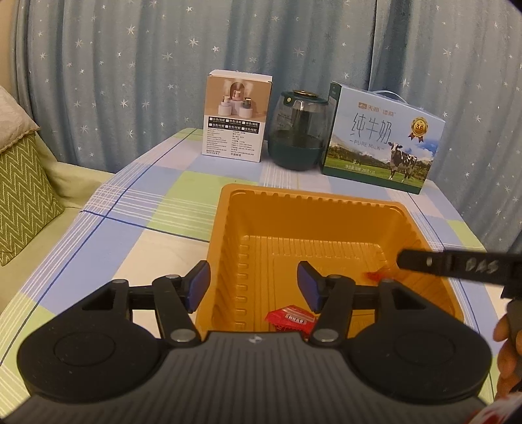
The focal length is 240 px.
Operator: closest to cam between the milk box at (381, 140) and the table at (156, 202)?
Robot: the table
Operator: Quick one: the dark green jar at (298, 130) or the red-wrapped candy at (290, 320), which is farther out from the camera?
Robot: the dark green jar
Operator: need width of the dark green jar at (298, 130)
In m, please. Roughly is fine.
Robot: 0.12 metres
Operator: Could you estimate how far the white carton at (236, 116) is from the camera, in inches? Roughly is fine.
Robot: 19 inches
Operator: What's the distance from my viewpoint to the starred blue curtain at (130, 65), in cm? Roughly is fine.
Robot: 62 centimetres
